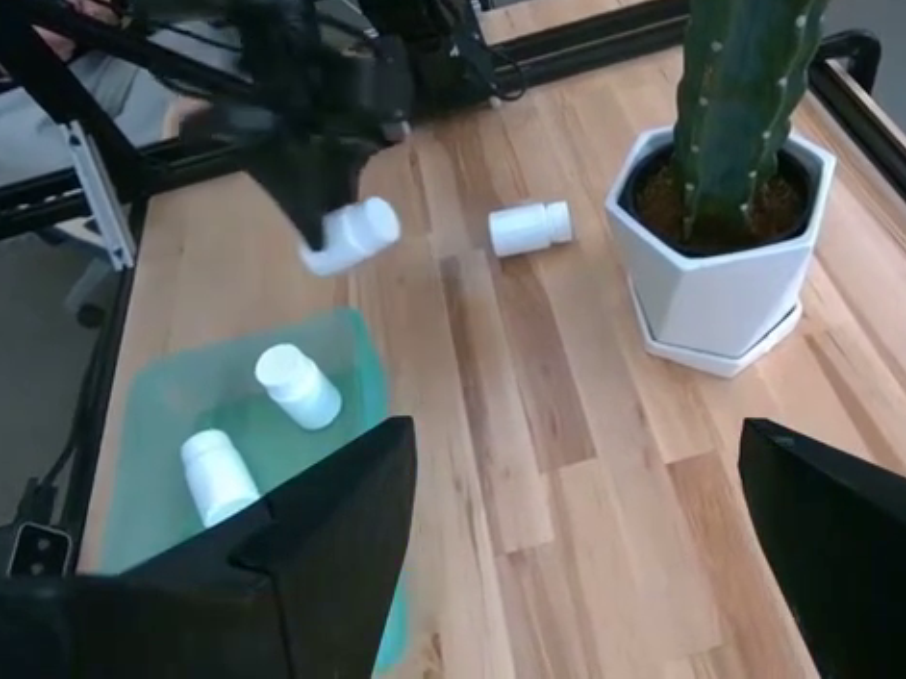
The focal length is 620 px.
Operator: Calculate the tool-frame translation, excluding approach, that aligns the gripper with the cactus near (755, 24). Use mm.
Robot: Right 93 millimetres and up 89 millimetres.
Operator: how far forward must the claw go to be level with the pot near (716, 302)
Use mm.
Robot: 282 millimetres.
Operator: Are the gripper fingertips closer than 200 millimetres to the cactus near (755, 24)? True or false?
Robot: False.
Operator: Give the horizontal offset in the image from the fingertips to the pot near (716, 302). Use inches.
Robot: Right 4.3 inches.
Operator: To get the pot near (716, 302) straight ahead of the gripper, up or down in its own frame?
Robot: Down.
